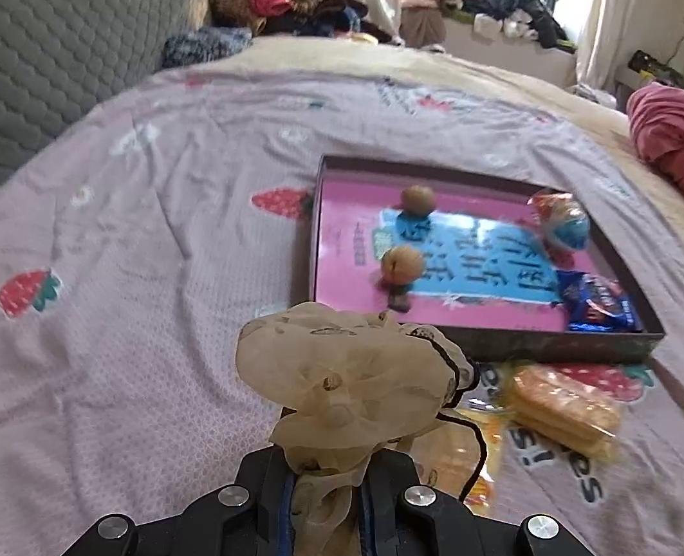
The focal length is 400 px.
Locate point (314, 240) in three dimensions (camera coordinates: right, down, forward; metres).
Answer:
(-0.020, -0.028, 0.299)

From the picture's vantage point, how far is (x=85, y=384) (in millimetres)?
197

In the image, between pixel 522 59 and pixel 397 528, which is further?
pixel 522 59

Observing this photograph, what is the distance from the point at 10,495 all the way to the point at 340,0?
6.526 feet

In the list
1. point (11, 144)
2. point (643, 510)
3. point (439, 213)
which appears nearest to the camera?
point (643, 510)

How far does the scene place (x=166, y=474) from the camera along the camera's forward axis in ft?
0.555

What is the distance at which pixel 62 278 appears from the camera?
0.258 m

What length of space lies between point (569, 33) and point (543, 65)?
470 millimetres

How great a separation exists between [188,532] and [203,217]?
0.317m

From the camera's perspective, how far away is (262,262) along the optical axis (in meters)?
0.310

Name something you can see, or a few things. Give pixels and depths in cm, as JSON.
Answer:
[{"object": "beige sheer scrunchie", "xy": [343, 385], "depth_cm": 9.1}, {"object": "pink strawberry-print bedsheet", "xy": [92, 325], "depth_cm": 23.1}]

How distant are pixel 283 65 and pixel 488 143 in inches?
24.68

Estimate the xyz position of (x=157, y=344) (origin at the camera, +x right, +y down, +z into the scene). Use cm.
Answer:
(-11.7, 4.1, 23.1)

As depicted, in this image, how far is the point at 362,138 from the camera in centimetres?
49.7

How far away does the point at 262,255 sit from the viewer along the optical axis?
316 mm

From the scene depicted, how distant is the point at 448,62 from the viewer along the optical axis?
1.258m

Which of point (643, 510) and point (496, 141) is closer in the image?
point (643, 510)

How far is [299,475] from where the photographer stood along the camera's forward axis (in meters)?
0.086
